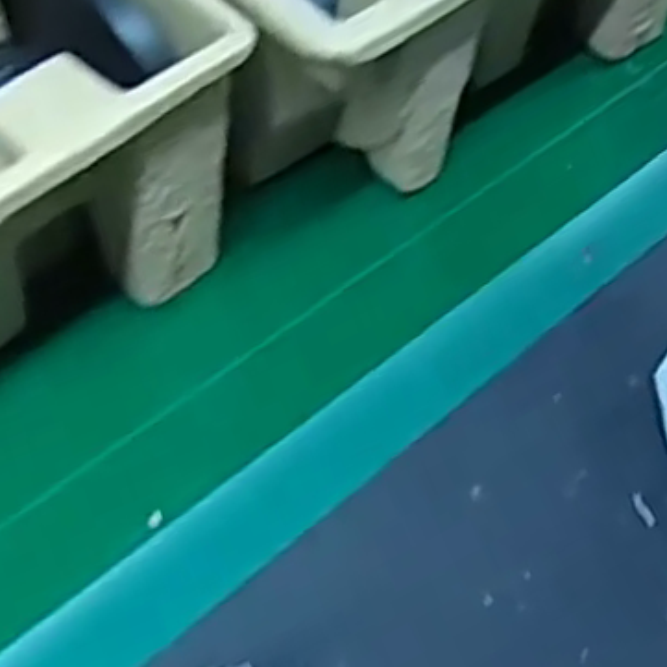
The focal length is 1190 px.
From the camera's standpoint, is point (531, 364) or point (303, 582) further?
point (531, 364)

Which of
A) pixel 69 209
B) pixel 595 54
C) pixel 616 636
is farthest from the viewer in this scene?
pixel 595 54

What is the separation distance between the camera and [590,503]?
1.201 feet

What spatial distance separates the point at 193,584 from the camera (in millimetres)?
345

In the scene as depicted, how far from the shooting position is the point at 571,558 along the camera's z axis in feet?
1.17

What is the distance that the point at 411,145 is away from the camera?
1.420 ft

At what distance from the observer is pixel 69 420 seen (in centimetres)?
40.3

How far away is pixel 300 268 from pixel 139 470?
9.7cm

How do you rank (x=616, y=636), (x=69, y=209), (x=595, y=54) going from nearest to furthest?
1. (x=616, y=636)
2. (x=69, y=209)
3. (x=595, y=54)

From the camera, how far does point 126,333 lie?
0.41 meters

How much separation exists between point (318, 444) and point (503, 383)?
0.07 metres

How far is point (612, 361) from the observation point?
40.2cm

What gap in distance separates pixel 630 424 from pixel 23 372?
0.20 meters

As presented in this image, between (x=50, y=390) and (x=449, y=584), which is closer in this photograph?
(x=449, y=584)

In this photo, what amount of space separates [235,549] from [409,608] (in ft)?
0.17

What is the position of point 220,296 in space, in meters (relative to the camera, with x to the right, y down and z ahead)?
(-0.040, -0.013, 0.424)

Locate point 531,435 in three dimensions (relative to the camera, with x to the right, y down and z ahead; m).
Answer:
(0.063, 0.032, 0.379)

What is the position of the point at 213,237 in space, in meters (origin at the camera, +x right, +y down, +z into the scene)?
(-0.042, -0.034, 0.413)

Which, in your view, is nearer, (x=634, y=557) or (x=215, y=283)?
(x=634, y=557)

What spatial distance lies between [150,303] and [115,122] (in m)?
0.10

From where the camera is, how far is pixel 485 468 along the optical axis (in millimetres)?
371

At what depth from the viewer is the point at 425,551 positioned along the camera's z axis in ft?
1.17

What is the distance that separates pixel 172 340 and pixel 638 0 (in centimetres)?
23.8
